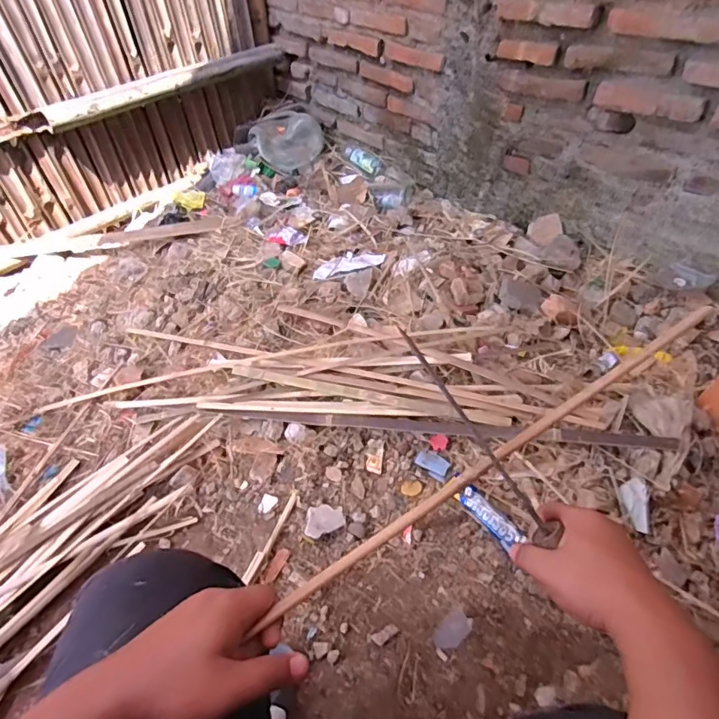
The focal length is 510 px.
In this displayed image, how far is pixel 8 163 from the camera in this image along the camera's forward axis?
1.310m

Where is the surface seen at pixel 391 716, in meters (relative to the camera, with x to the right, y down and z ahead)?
(0.045, 0.501, 0.718)

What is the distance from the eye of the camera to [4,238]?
1358 millimetres

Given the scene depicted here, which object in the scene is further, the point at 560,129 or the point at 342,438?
the point at 560,129

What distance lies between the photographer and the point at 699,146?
1072 millimetres

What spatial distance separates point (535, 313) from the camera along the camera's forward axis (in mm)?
1142

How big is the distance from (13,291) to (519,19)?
1.400 meters

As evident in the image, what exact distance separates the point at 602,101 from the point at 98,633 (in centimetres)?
132.3

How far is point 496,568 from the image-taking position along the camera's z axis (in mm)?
844

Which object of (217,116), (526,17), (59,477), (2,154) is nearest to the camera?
(59,477)

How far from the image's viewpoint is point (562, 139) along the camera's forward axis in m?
1.239

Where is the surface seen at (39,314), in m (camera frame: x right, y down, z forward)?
(-0.803, -0.112, 1.284)

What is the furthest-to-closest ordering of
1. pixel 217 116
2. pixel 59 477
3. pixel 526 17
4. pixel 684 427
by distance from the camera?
pixel 217 116 → pixel 526 17 → pixel 59 477 → pixel 684 427

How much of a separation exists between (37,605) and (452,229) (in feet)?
4.037

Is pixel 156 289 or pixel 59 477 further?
pixel 156 289

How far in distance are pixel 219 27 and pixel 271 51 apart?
0.542 ft

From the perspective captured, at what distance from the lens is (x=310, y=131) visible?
1668mm

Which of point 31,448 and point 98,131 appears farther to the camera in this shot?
point 98,131

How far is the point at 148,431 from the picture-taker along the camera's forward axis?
3.449ft

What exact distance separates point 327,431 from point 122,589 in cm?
59.6

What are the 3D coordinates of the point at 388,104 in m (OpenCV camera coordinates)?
(0.085, -0.744, 1.496)

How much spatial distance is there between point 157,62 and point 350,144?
60.9 centimetres

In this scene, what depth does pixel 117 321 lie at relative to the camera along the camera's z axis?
1.268 meters
